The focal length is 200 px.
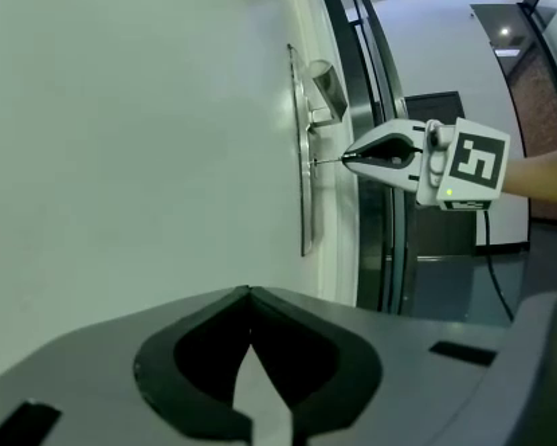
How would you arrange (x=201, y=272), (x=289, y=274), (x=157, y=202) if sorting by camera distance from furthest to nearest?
(x=289, y=274)
(x=201, y=272)
(x=157, y=202)

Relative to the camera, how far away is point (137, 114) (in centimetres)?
7.9

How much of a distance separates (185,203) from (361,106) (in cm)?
62.8

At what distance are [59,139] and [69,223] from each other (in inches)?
1.41

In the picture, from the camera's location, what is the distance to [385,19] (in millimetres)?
2104

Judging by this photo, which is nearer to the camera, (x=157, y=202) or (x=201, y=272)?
(x=157, y=202)

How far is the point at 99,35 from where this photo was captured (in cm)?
4.8

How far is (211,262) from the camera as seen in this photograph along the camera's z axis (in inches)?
5.43

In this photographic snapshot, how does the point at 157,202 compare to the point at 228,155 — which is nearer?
the point at 157,202

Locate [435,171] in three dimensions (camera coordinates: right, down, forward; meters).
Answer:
(0.187, -0.052, 0.209)

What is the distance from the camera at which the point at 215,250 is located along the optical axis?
0.14m

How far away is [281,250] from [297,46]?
0.35m

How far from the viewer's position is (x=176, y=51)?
0.09 metres

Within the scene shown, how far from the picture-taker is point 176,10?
3.21 inches

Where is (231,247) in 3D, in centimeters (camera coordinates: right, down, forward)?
(-3.6, 2.0, 15.7)

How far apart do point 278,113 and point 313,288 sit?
0.880ft

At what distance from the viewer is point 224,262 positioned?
151mm

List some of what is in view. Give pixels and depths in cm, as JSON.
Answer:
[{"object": "plate", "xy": [305, 161], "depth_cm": 27.4}]
